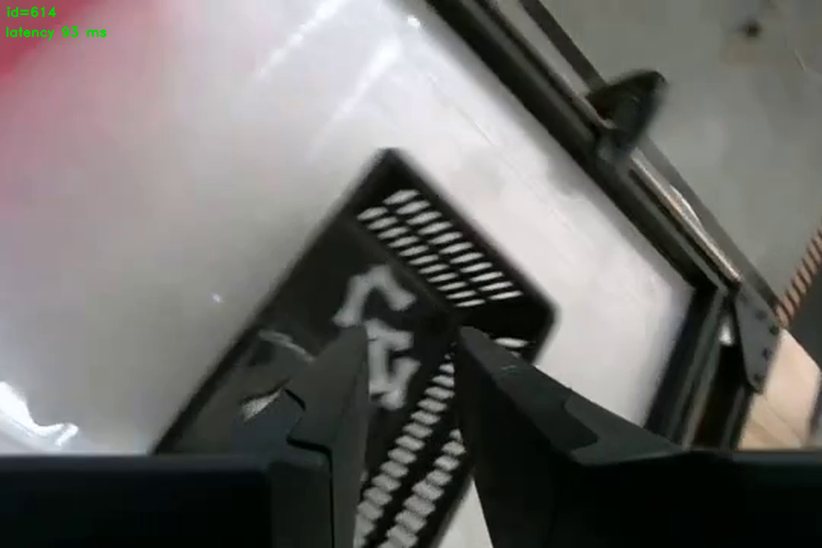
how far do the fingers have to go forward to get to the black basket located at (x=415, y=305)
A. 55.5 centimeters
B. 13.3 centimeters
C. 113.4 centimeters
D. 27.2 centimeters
B
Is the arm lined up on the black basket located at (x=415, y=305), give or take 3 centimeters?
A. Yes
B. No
B
